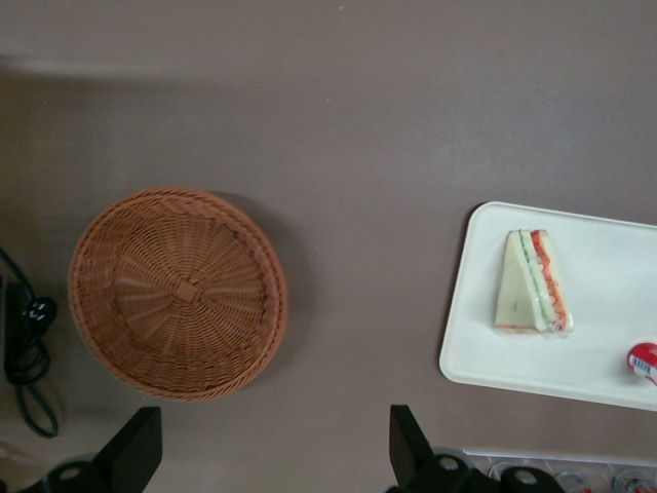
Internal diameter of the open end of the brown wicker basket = 27.4 centimeters
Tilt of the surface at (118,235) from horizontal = 55°
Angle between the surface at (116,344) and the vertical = 36°
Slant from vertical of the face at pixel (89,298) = 34°
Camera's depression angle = 80°
